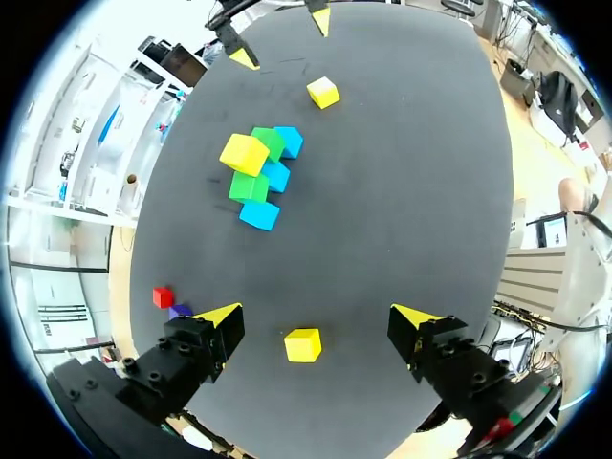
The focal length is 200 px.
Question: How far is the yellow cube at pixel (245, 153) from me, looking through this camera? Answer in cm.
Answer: 15.8

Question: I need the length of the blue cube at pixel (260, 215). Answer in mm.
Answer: 41

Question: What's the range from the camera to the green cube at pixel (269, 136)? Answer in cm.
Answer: 18.8

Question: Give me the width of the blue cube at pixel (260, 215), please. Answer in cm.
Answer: 2.6

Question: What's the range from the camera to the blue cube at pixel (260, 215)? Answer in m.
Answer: 0.213

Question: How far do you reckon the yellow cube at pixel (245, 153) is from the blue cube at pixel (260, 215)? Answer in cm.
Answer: 7.4

